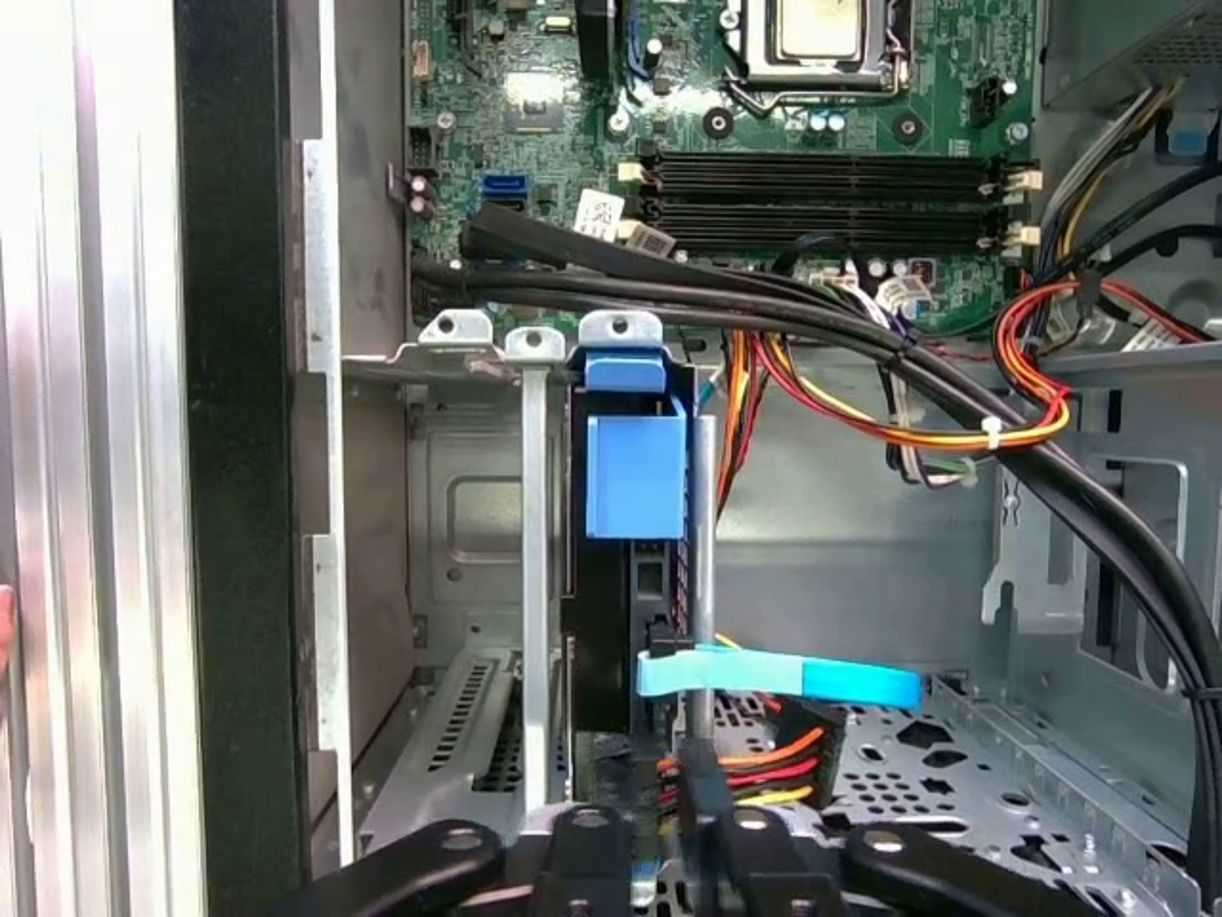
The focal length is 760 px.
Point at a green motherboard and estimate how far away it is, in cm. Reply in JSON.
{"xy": [499, 90], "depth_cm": 29.0}
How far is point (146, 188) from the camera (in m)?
0.306
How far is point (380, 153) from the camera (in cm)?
25.8
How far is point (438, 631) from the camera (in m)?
0.318
